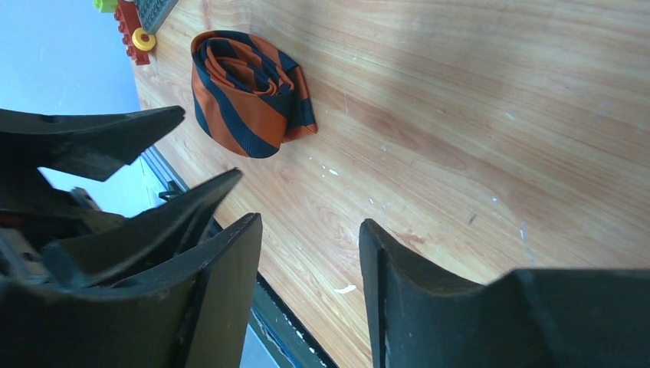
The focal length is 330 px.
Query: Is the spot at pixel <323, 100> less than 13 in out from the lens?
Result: Yes.
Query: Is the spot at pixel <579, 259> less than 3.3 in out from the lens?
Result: No.
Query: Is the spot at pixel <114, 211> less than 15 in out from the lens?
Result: No.
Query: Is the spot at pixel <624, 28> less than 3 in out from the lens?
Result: No.
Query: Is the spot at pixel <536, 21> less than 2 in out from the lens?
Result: No.
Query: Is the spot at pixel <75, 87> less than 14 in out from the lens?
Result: No.
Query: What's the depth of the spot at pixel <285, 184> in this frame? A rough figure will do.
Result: That's 12 in.
